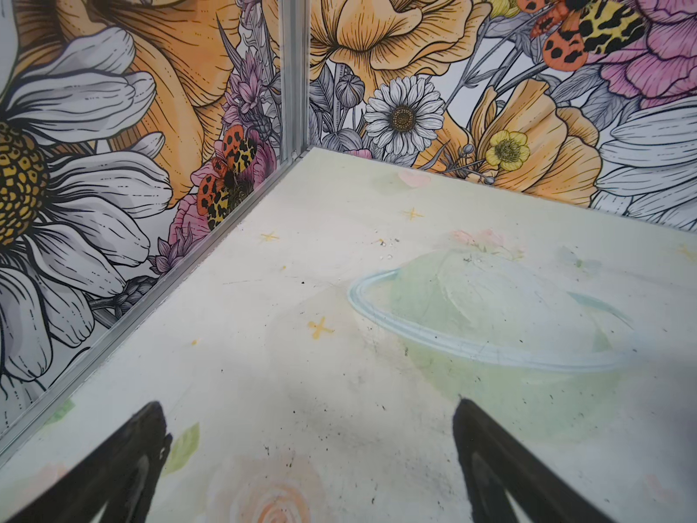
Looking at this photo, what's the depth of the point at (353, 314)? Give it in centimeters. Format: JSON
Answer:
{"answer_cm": 28.9}
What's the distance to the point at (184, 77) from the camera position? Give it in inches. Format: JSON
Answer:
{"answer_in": 11.5}
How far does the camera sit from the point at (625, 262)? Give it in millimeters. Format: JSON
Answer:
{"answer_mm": 392}
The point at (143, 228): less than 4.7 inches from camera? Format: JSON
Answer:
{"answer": false}
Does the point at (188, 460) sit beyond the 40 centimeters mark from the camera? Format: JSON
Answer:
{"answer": false}
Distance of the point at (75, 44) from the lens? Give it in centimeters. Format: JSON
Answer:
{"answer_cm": 19.0}
